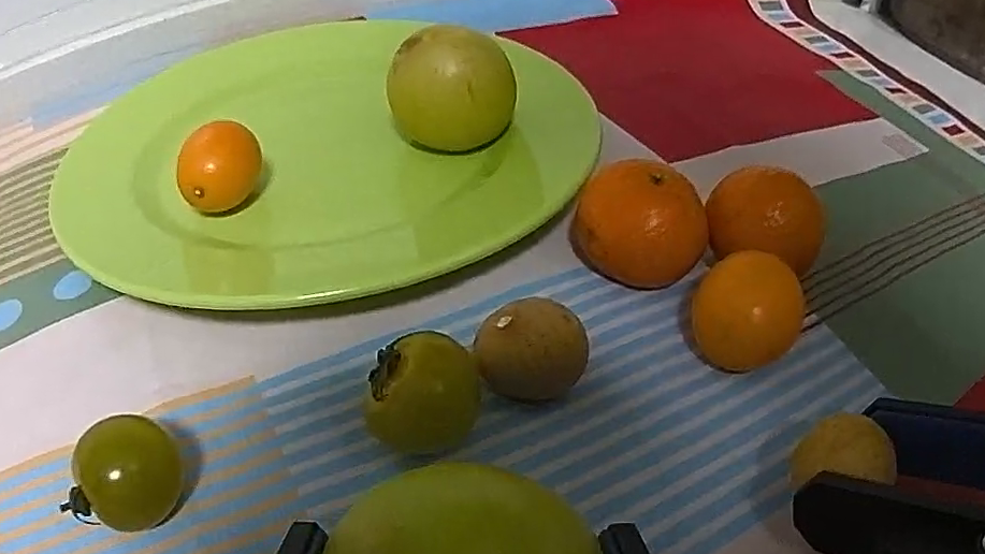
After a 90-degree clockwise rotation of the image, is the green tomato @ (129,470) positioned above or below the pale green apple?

Above.

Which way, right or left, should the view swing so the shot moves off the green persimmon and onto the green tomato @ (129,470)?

Left.

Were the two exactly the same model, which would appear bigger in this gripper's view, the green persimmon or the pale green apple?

The green persimmon.

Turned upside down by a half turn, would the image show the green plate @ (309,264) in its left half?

No.

